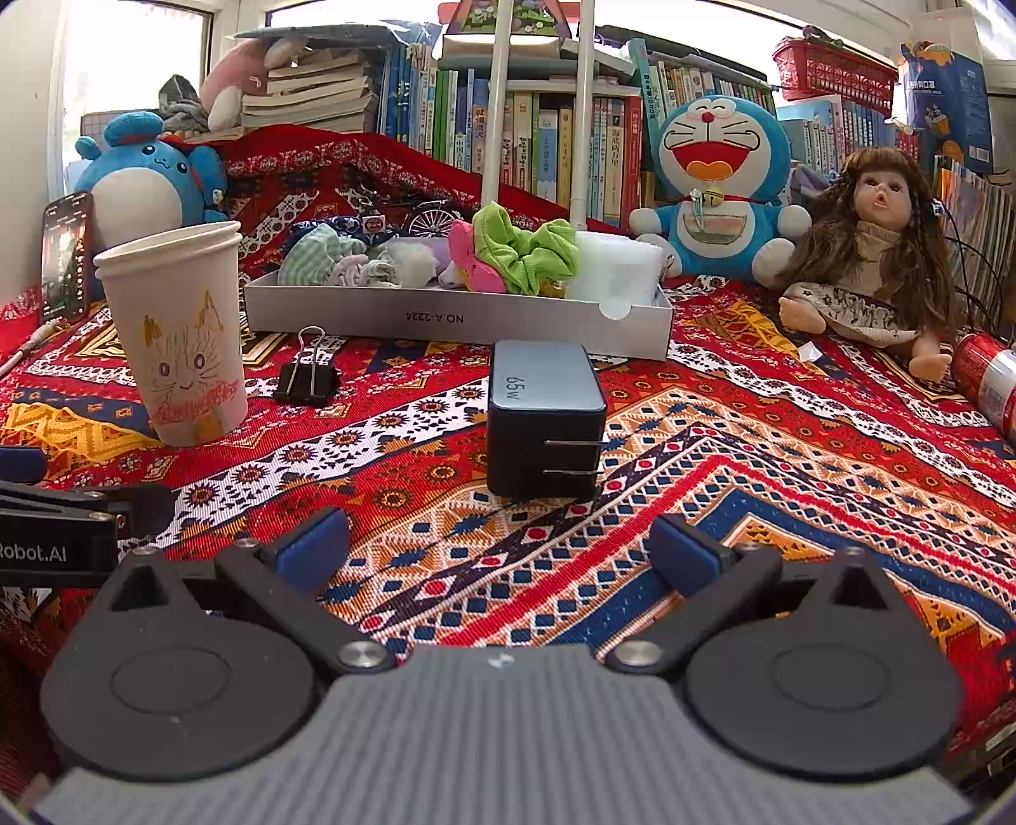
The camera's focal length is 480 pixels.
To touch the black charger, would the camera have to travel farther than the green scrunchie is from it?
(1) no
(2) yes
1

Cutting the photo along a vertical line between the black charger and the binder clip, which half, right or left, would the black charger end up in?
(1) right
(2) left
1

If someone pokes the right side of the black charger from the camera's perspective, does it slide farther or closer with respect to the doll?
(1) farther
(2) closer
1

If the camera moved only as far as the green scrunchie is away, would it still fall short of the black charger?
(1) no
(2) yes
1

Comparing closeness to the camera, which of these claims is accurate: the paper cup is nearer or the doll is nearer?
(1) the paper cup is nearer
(2) the doll is nearer
1

For someone behind the camera facing the same way, is the paper cup on their right-hand side?
(1) no
(2) yes
1

